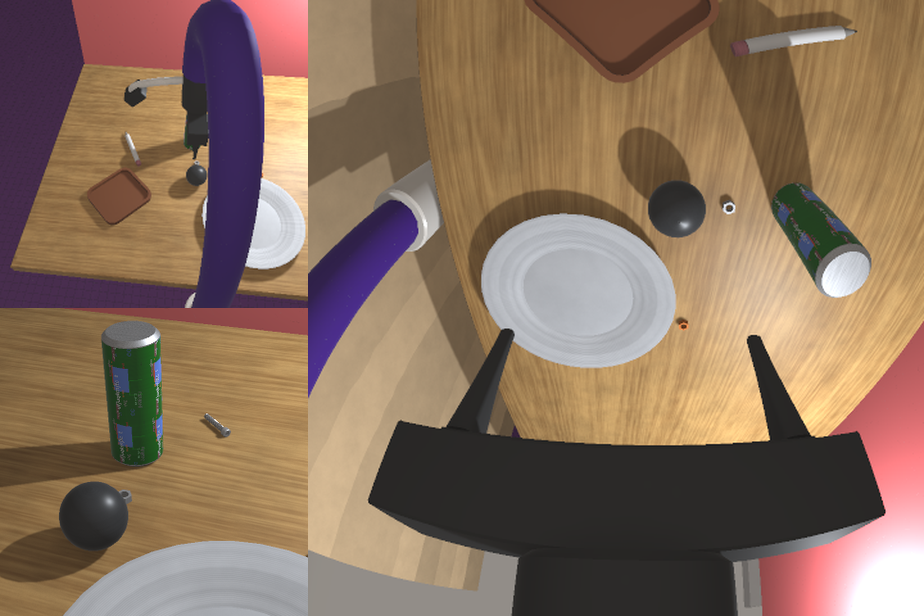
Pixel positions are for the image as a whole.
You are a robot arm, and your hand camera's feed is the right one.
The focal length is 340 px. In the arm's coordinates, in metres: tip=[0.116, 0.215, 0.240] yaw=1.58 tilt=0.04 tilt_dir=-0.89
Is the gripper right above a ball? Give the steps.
Ball: pixel (677, 208)
Where the gripper would land: (642, 172)
Error right in the image ≈ 0.032 m
Error up in the image ≈ -0.014 m
Image right, in the arm's axes = (cos(yaw), sin(yaw)) = (cos(1.58), sin(1.58)) = (-0.009, 1.000)
Image up, in the arm's axes = (-sin(yaw), cos(yaw)) = (-1.000, -0.009)
Move = error right * image right + error up * image up = 0.032 * (-0.009, 1.000) + (-0.014) * (-1.000, -0.009) = (0.014, 0.032) m
Goal = tip + move = (0.116, 0.215) + (0.014, 0.032) = (0.130, 0.247) m
Length of the move = sqrt(0.014^2 + 0.032^2) = 0.035 m
Lined up (within 0.02 m)? 0.035 >= 0.02, so no
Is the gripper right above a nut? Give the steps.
Nut: pixel (728, 203)
Where the gripper would land: (642, 172)
Error right in the image ≈ 0.091 m
Error up in the image ≈ -0.025 m
Image right, in the arm's axes = (cos(yaw), sin(yaw)) = (cos(1.58), sin(1.58)) = (-0.009, 1.000)
Image up, in the arm's axes = (-sin(yaw), cos(yaw)) = (-1.000, -0.009)
Move = error right * image right + error up * image up = 0.091 * (-0.009, 1.000) + (-0.025) * (-1.000, -0.009) = (0.024, 0.091) m
Goal = tip + move = (0.116, 0.215) + (0.024, 0.091) = (0.140, 0.306) m
Length of the move = sqrt(0.024^2 + 0.091^2) = 0.094 m
Lined up (within 0.02 m)? 0.094 >= 0.02, so no
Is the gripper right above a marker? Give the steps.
Marker: pixel (789, 38)
Where the gripper would land: (642, 172)
Error right in the image ≈ 0.124 m
Error up in the image ≈ 0.153 m
Image right, in the arm's axes = (cos(yaw), sin(yaw)) = (cos(1.58), sin(1.58)) = (-0.009, 1.000)
Image up, in the arm's axes = (-sin(yaw), cos(yaw)) = (-1.000, -0.009)
Move = error right * image right + error up * image up = 0.124 * (-0.009, 1.000) + 0.153 * (-1.000, -0.009) = (-0.154, 0.123) m
Goal = tip + move = (0.116, 0.215) + (-0.154, 0.123) = (-0.038, 0.338) m
Length of the move = sqrt((-0.154)^2 + 0.123^2) = 0.197 m
Lined up (within 0.02 m)? 0.197 >= 0.02, so no
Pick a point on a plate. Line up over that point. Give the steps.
Plate: pixel (578, 290)
Where the gripper would land: (642, 172)
Error right in the image ≈ -0.075 m
Error up in the image ≈ -0.154 m
Image right, in the arm's axes = (cos(yaw), sin(yaw)) = (cos(1.58), sin(1.58)) = (-0.009, 1.000)
Image up, in the arm's axes = (-sin(yaw), cos(yaw)) = (-1.000, -0.009)
Move = error right * image right + error up * image up = -0.075 * (-0.009, 1.000) + (-0.154) * (-1.000, -0.009) = (0.155, -0.074) m
Goal = tip + move = (0.116, 0.215) + (0.155, -0.074) = (0.271, 0.141) m
Length of the move = sqrt(0.155^2 + (-0.074)^2) = 0.172 m
Lined up before the move (within 0.02 m)? 0.172 >= 0.02, so no
